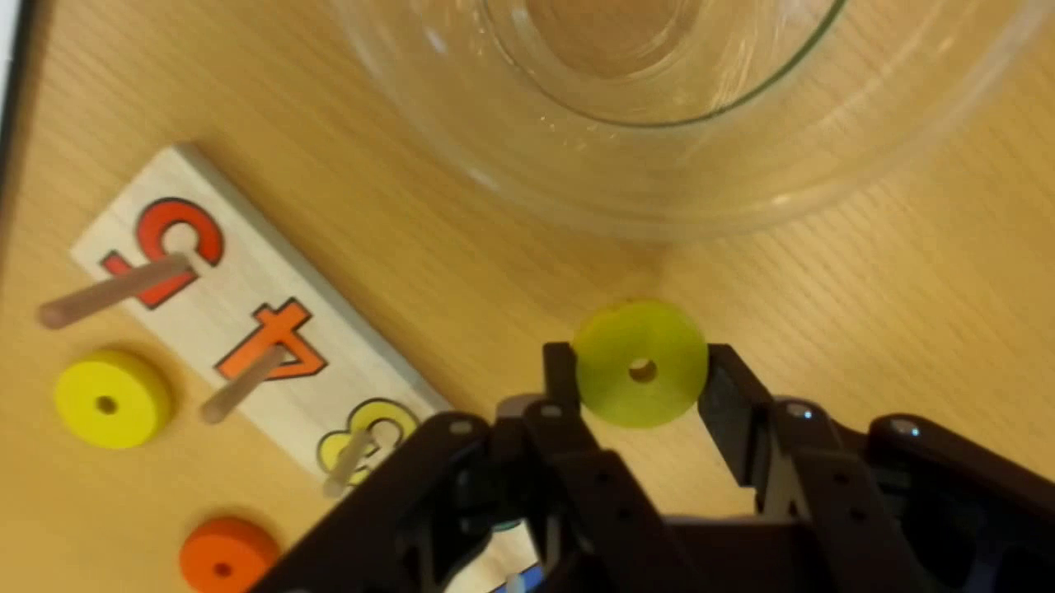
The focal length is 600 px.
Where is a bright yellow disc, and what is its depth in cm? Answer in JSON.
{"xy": [119, 387], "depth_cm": 21.2}
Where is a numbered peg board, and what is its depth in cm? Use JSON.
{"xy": [338, 376], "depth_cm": 20.6}
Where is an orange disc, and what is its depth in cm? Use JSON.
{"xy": [227, 544], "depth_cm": 23.5}
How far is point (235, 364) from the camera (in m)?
0.20
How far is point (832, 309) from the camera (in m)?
0.20
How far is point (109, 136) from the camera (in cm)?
19.1
